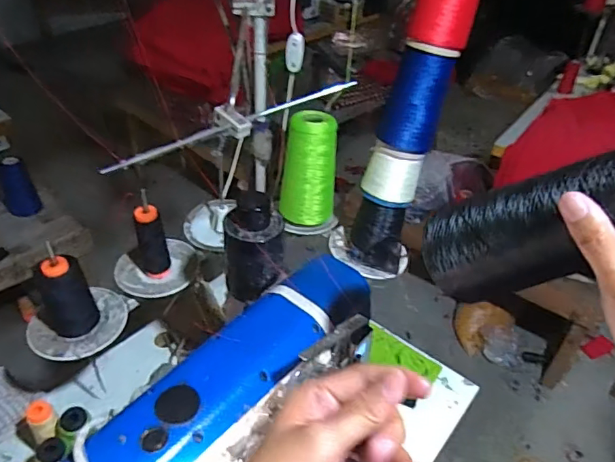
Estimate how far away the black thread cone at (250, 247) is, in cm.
59.6
